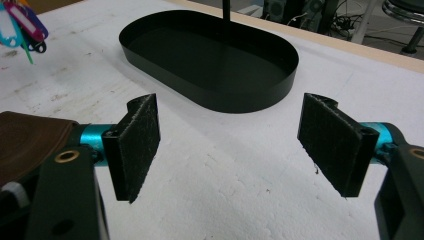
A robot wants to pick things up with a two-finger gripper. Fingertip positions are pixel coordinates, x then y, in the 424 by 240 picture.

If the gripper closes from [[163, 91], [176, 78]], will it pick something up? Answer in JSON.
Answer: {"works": true}

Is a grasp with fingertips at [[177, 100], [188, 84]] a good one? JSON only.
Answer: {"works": true}

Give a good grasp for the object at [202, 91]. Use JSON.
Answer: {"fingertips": [[163, 102], [182, 73]]}

